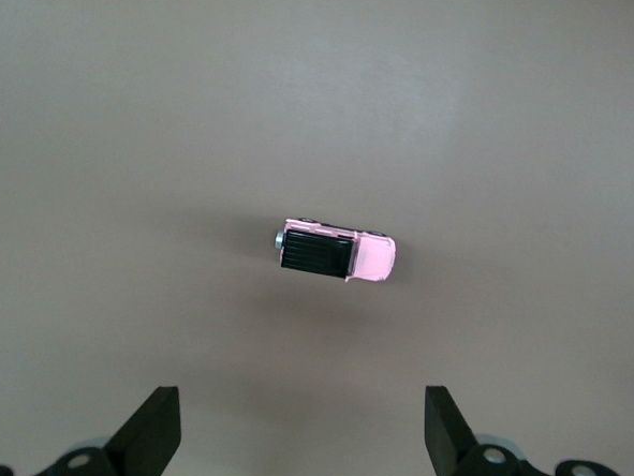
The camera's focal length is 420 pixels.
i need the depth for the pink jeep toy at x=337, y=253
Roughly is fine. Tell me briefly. About 438mm.
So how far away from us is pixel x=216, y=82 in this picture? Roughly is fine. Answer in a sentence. I'd say 445mm.
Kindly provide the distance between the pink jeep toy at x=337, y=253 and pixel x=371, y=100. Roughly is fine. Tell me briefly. Looks like 167mm.
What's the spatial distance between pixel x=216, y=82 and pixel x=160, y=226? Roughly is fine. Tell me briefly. Roughly 174mm in a straight line.
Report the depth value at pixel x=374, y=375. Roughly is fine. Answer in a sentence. The camera is 507mm from pixel x=374, y=375.
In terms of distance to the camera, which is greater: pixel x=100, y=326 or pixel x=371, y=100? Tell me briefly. Looks like pixel x=100, y=326.
